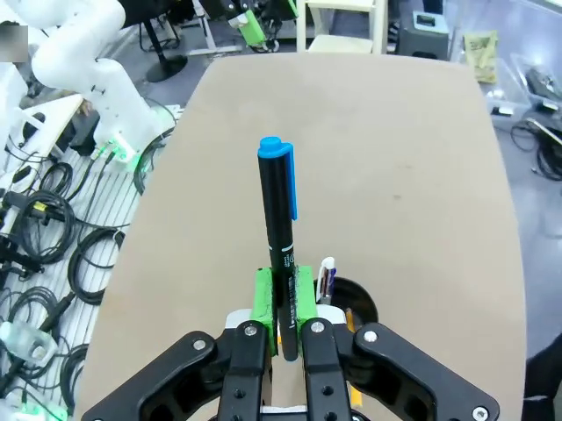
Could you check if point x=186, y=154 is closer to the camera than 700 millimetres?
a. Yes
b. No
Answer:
a
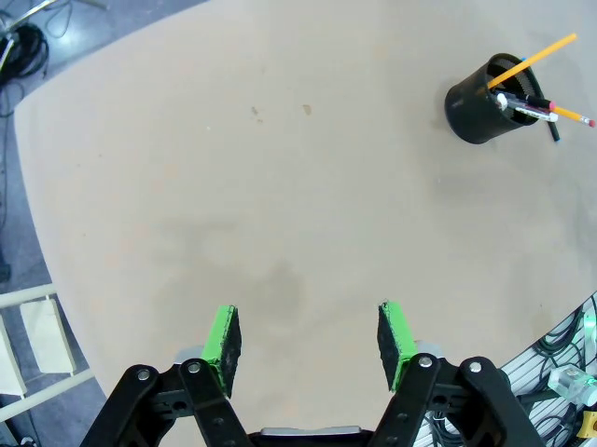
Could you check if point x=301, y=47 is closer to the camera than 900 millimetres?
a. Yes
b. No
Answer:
a
